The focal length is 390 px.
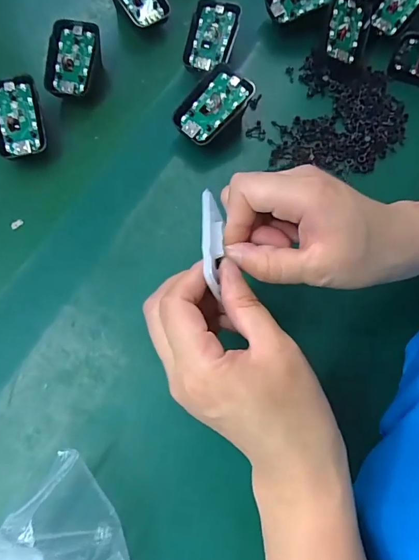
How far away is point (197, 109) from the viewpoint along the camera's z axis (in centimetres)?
33.6

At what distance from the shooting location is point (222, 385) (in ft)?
0.578

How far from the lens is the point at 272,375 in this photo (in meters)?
0.180

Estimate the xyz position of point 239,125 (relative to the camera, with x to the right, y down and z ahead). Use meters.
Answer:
(0.029, -0.145, 0.362)

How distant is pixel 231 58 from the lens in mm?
381

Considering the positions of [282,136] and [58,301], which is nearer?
[58,301]

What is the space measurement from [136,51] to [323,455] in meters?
0.412

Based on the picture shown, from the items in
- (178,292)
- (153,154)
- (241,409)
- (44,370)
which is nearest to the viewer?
(241,409)

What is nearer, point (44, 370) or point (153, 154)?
point (44, 370)

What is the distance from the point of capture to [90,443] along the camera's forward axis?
267mm

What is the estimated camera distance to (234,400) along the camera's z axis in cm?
17.5

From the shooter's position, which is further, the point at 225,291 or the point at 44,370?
the point at 44,370

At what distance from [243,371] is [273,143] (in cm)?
24.6

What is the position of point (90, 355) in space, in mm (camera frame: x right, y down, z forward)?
(-87, 55, 286)

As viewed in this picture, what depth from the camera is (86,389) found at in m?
0.278

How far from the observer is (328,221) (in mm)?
198

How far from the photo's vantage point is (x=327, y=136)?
1.171 ft

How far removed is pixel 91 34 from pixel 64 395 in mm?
317

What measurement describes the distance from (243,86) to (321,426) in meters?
0.274

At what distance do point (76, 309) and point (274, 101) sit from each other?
0.263 meters

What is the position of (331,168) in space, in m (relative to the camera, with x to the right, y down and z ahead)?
(0.110, -0.100, 0.352)

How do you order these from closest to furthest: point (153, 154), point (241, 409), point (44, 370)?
point (241, 409) < point (44, 370) < point (153, 154)

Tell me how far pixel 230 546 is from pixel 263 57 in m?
0.420
